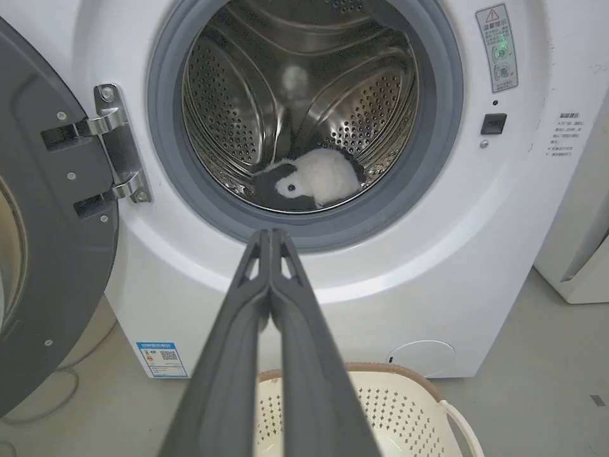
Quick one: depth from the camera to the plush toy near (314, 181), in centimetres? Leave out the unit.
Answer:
59.8
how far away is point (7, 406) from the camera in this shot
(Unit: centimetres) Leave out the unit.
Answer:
30.7
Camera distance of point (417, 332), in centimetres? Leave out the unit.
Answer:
50.4
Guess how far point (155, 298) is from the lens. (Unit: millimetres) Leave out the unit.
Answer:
452
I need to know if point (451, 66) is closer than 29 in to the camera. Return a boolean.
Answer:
True
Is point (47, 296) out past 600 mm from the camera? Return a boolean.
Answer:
False
